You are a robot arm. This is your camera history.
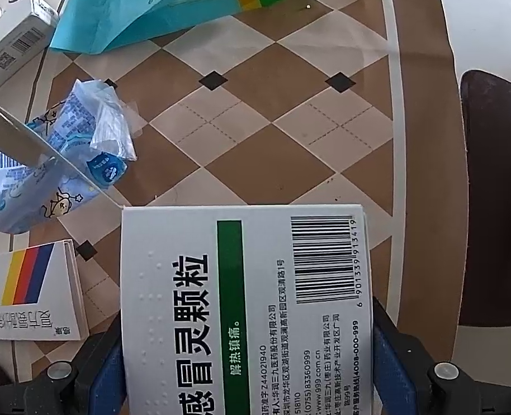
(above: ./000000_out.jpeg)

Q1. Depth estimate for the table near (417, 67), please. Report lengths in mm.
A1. 206 millimetres

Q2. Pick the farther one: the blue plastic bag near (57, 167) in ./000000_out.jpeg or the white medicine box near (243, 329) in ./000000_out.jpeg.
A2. the blue plastic bag

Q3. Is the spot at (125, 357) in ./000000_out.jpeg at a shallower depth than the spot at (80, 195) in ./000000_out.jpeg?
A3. yes

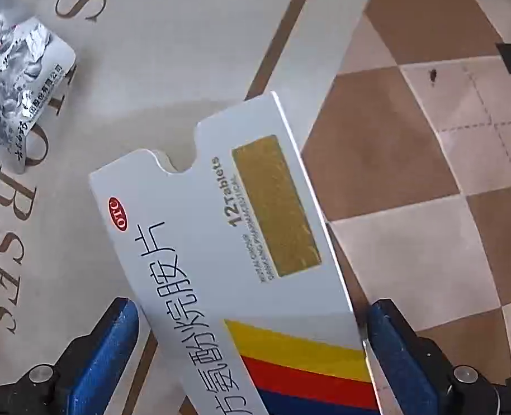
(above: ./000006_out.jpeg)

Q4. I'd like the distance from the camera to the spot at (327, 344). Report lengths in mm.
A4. 106 millimetres

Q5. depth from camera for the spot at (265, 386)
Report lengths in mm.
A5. 112 millimetres

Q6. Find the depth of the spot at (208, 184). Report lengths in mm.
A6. 103 millimetres

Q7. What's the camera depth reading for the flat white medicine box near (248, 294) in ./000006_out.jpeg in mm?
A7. 107 millimetres

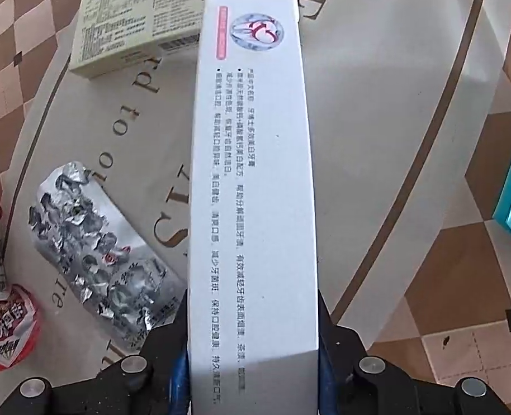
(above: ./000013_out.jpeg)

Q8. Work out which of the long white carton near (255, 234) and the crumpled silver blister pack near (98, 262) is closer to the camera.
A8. the long white carton

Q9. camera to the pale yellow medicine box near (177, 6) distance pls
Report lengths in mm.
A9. 188 millimetres

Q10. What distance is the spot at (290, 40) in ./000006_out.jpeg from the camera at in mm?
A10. 126 millimetres

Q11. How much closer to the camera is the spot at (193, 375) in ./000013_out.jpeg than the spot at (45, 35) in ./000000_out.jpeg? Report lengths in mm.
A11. 155 millimetres

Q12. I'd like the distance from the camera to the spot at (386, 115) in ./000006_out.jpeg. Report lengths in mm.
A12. 124 millimetres

